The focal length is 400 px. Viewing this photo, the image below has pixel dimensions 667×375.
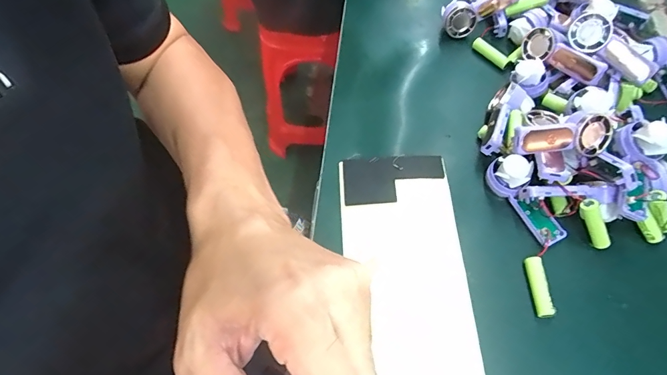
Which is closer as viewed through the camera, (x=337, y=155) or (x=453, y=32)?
(x=337, y=155)

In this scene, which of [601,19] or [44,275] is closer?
[44,275]

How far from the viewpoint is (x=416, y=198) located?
389 mm

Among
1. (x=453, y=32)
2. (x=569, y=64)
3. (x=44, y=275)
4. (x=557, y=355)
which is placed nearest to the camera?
(x=44, y=275)

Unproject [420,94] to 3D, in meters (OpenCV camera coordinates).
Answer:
(0.107, -0.113, 0.477)

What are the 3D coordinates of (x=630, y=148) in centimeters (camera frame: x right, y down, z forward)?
(26.7, -3.5, 34.3)

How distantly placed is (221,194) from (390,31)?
39.4cm

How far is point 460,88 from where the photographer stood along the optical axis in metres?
0.464

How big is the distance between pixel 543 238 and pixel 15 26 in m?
0.408

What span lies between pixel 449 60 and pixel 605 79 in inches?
6.83

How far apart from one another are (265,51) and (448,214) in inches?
32.61

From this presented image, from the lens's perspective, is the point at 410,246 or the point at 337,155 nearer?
the point at 410,246

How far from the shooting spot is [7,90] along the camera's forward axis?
0.215m

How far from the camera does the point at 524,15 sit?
1.542ft

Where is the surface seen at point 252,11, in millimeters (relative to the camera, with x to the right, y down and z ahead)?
(-306, -670, 1513)

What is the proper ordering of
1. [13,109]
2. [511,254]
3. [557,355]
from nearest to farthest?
[13,109] → [557,355] → [511,254]

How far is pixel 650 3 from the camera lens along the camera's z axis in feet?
1.699

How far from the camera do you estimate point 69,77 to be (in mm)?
245

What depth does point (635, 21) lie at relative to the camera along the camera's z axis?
47.3 cm

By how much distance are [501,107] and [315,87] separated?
3.639 feet

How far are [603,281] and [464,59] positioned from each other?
296 millimetres

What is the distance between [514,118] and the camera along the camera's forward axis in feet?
1.307

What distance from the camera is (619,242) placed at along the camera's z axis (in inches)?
14.03
